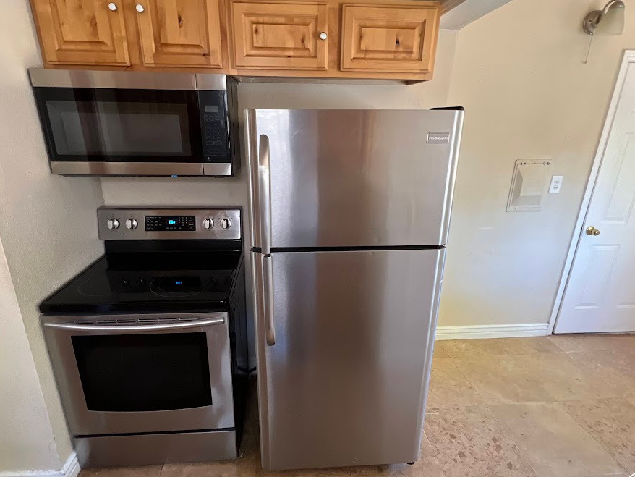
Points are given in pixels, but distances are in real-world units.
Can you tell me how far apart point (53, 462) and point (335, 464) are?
1.26 m

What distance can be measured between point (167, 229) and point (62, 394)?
0.91 m

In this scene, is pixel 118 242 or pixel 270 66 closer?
pixel 270 66

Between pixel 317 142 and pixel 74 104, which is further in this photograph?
pixel 74 104

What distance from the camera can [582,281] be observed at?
266 cm

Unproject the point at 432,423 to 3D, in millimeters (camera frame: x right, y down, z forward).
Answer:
(660, 1061, 1941)

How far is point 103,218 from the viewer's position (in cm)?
185

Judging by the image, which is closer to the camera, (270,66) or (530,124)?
(270,66)

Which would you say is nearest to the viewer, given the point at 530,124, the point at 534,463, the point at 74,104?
the point at 74,104

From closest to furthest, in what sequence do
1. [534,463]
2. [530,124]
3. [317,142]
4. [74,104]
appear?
[317,142]
[74,104]
[534,463]
[530,124]

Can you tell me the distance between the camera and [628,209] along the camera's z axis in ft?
8.24

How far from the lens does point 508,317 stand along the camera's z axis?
8.92ft

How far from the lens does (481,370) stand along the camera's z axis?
238 cm

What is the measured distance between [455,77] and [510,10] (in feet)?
1.56

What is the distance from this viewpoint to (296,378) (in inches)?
55.9

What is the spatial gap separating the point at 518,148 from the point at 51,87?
262 centimetres

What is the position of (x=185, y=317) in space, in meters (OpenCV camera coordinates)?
(-0.55, 0.33, 1.38)

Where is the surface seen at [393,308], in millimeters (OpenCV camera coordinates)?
(307, 283, 1365)

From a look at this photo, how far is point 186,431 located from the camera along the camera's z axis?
5.17ft

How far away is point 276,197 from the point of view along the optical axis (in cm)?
120

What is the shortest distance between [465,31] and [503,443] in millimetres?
2357

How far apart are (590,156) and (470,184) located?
853 mm

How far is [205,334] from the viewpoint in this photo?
142 cm
